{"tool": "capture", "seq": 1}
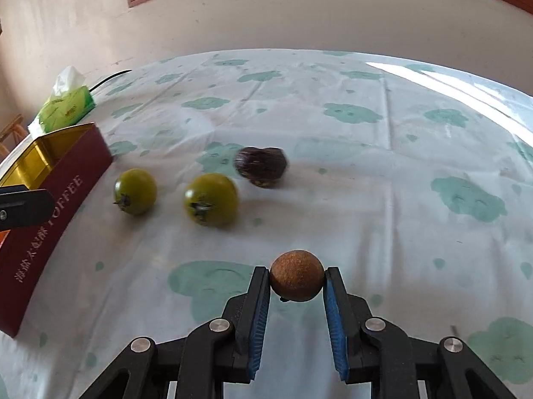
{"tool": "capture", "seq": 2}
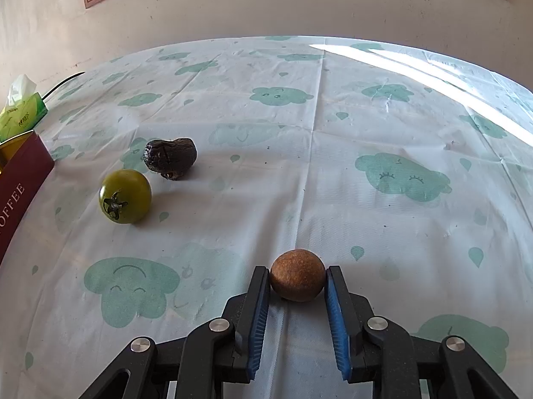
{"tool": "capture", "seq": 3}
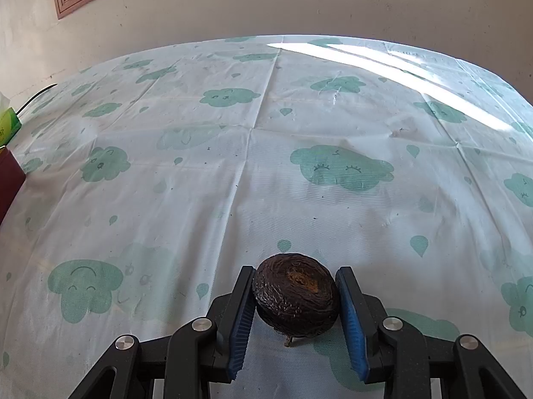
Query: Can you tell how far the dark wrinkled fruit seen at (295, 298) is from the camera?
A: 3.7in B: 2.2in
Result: A
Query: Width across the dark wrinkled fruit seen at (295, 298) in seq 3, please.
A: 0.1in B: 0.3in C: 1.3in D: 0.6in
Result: C
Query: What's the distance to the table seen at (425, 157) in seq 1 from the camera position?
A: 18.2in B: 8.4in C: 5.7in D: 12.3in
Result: B
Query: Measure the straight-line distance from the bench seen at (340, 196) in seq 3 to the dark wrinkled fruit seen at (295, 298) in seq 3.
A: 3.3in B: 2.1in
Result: A
